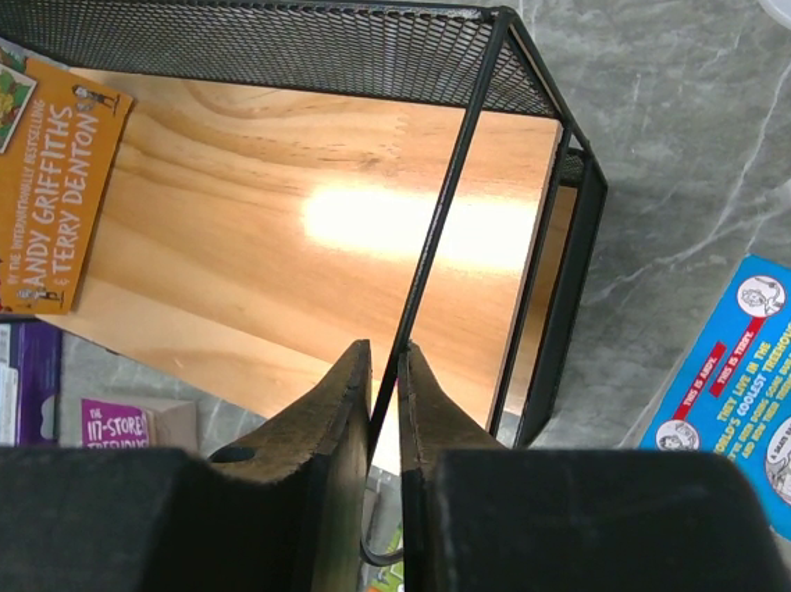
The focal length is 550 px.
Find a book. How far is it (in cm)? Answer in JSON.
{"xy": [34, 128], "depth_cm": 26.0}
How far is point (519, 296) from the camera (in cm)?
20.5
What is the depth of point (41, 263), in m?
0.29
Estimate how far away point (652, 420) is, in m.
0.31
